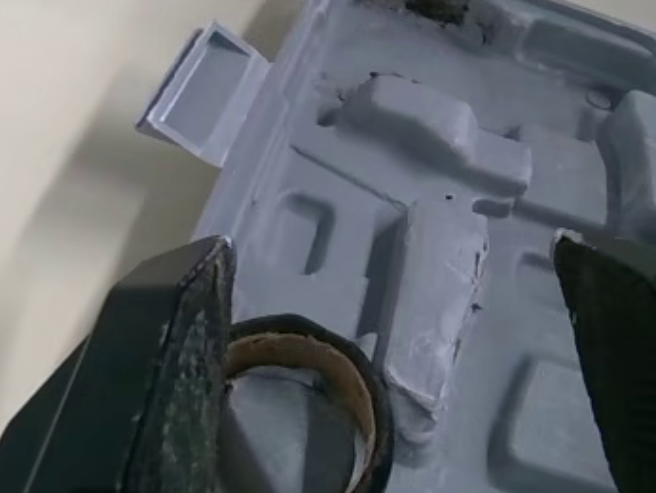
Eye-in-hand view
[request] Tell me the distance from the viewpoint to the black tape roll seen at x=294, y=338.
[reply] 0.141 m
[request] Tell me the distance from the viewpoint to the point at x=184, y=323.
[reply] 0.075 m
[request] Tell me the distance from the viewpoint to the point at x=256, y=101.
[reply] 0.173 m
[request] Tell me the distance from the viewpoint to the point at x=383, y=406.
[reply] 0.135 m
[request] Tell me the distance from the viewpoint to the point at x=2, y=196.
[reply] 0.159 m
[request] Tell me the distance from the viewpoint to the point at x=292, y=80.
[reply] 0.189 m
